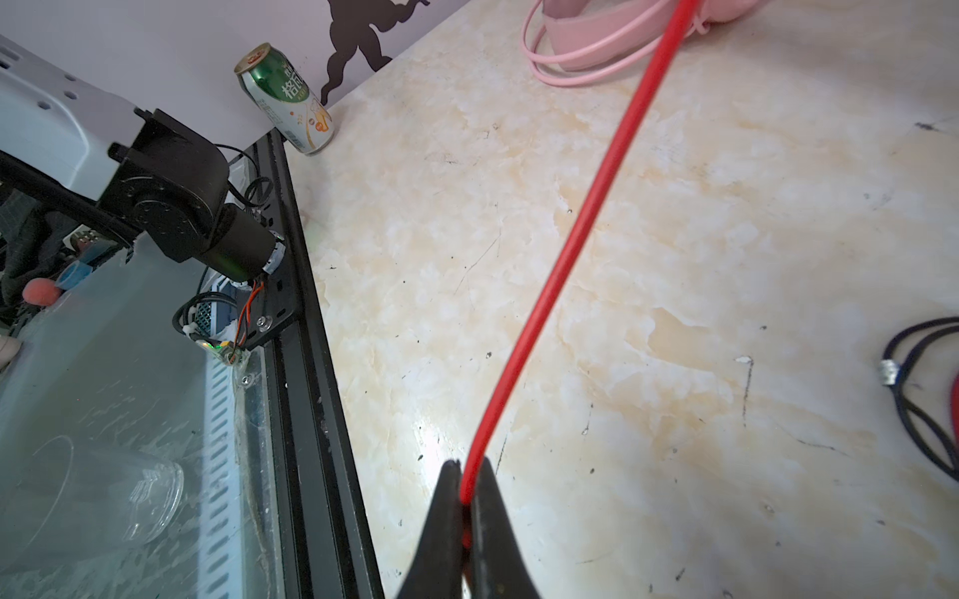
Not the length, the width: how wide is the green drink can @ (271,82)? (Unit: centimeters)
Best guess: 6.0 cm.
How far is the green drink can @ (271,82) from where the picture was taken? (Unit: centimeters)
I'd estimate 40.0 cm.
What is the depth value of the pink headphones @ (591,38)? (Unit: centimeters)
That's 29.9 cm.
